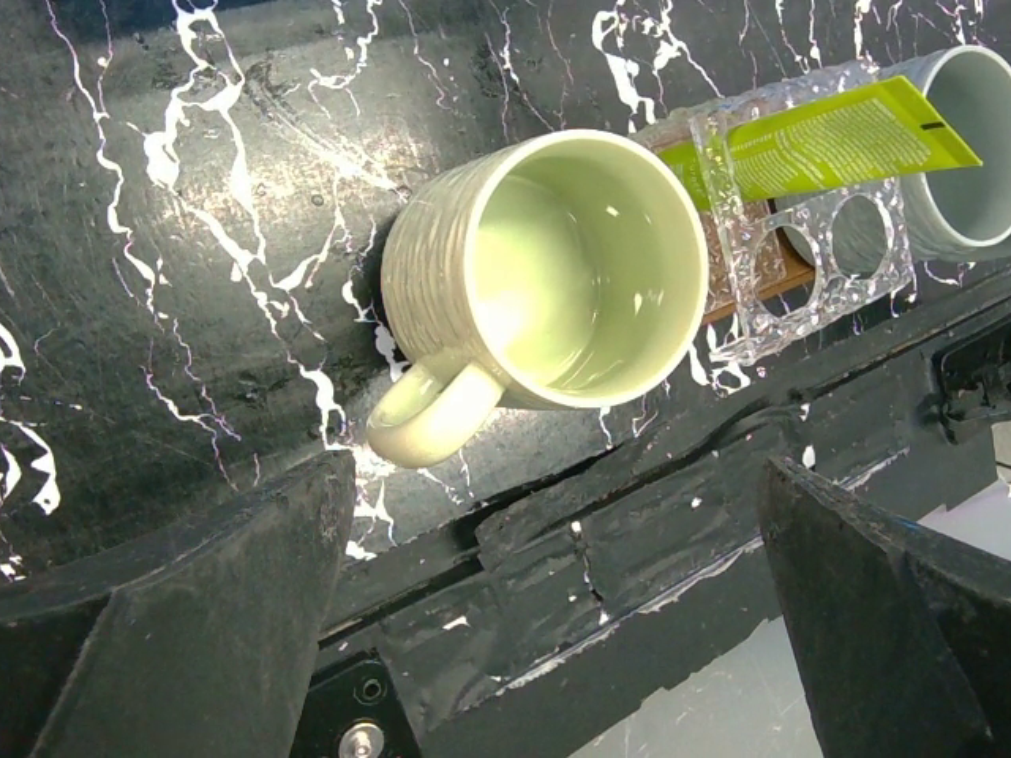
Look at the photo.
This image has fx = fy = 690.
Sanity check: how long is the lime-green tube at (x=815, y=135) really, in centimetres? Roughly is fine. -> It's about 7 centimetres long.
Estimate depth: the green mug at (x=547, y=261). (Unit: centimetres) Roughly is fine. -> Looks like 29 centimetres.
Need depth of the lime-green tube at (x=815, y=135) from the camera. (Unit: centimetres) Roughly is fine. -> 22 centimetres.
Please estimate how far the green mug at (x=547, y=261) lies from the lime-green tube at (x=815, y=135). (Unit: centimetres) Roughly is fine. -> Straight line: 12 centimetres.
